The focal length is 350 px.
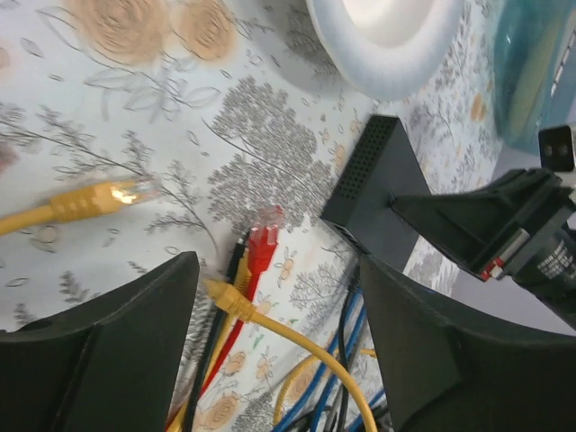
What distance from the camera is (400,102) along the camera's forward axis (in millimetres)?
325

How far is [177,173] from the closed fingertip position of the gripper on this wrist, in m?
0.069

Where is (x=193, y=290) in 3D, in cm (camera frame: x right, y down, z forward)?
(-3.6, 2.9, 14.6)

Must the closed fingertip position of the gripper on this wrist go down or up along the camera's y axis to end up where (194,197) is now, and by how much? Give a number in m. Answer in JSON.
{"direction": "up", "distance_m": 0.029}

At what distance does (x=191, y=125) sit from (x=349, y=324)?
0.916 ft

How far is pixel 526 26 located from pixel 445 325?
1.983 feet

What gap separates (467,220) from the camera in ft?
0.948

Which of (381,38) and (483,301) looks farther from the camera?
(483,301)

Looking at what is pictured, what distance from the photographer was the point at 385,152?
0.901 feet

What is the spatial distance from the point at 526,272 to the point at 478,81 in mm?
300

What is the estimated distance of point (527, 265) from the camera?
282 mm

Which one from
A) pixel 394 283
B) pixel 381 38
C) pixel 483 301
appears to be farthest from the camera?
pixel 483 301

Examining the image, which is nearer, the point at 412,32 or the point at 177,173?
the point at 177,173

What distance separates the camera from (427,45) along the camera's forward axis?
247mm

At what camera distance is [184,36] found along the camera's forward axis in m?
0.157

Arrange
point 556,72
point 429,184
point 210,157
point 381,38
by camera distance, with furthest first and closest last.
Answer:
point 556,72 → point 429,184 → point 381,38 → point 210,157

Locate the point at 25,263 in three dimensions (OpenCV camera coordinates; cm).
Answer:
(-10.0, 1.7, 13.6)

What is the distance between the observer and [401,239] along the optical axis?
35.0 cm

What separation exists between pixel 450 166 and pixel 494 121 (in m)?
0.188

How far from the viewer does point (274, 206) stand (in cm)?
23.4

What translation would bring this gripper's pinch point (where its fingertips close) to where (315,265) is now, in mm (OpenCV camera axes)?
(30, 21, 145)

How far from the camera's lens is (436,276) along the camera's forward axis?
1.932 feet

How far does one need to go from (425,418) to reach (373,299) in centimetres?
5.0

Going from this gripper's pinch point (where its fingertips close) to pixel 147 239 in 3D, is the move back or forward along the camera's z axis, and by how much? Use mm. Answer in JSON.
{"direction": "forward", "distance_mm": 23}

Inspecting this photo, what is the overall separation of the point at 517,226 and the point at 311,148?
173mm

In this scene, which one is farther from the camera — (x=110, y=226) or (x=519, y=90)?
(x=519, y=90)

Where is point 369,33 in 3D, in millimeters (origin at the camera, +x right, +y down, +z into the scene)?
(54, -114, 215)
